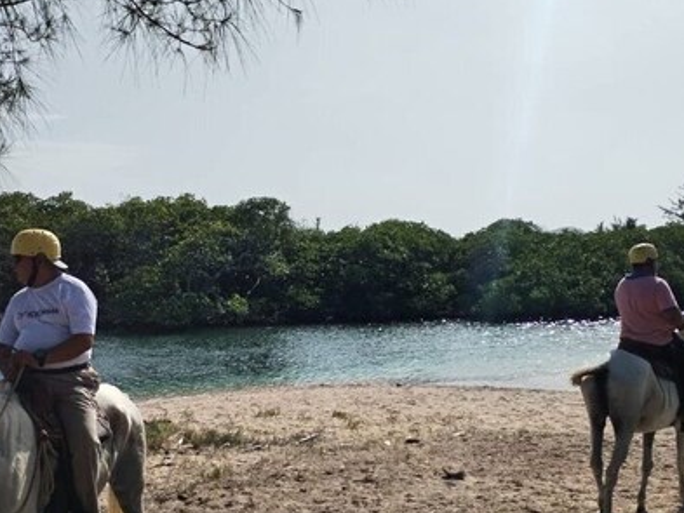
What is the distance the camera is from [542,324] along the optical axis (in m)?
40.8

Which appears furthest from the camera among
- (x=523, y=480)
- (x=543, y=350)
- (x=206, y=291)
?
(x=206, y=291)

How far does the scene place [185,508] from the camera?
823 centimetres

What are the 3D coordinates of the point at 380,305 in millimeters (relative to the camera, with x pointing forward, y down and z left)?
(46061, 2534, -1985)

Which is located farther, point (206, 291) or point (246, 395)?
point (206, 291)

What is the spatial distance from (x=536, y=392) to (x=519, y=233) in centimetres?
3526

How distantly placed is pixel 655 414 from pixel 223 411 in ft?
30.9

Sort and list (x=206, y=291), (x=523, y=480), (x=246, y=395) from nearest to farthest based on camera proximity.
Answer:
(x=523, y=480), (x=246, y=395), (x=206, y=291)

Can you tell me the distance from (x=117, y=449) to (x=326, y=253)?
140ft

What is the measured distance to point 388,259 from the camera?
4729 centimetres

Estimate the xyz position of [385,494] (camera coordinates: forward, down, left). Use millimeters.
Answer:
(8654, 2328, -425)

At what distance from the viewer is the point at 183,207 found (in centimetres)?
4919

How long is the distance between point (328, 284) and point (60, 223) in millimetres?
14569

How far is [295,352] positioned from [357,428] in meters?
18.7

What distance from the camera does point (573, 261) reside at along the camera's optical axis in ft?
151

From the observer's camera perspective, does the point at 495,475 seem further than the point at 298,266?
No

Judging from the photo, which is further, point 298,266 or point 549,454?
point 298,266

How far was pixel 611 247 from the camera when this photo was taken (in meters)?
48.7

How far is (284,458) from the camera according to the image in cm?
1073

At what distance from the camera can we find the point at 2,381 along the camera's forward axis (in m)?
4.61

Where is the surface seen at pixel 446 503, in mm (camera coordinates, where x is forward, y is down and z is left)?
(8287, 2313, -977)

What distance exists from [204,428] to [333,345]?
21050 mm

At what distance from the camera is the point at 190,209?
49.1m
